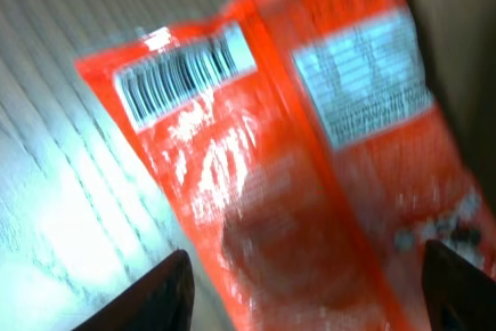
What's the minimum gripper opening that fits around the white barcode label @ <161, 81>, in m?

Approx. 0.015 m.

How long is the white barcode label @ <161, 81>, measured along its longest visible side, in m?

Approx. 0.040 m.

